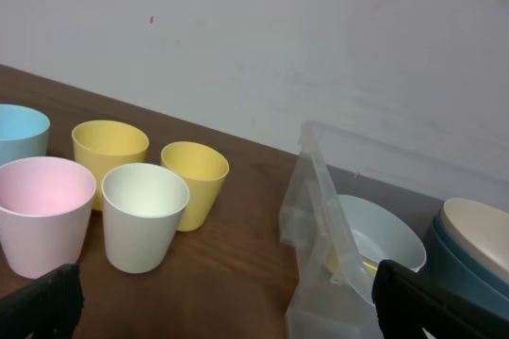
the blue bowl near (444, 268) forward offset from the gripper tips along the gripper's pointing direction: 17.6 centimeters.
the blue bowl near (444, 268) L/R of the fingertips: Right.
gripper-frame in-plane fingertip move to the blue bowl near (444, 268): 24.0 centimeters to the right; 16.7 centimeters down.
